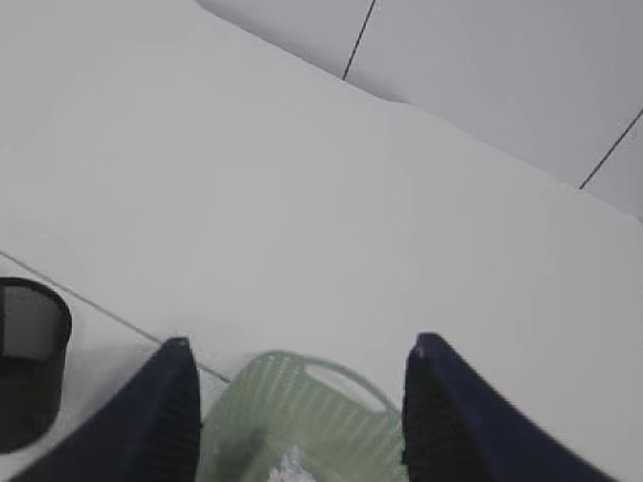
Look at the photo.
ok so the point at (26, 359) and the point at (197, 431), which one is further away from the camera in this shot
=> That would be the point at (26, 359).
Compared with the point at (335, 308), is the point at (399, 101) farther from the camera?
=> Yep.
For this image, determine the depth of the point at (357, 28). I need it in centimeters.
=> 94.3cm or so.
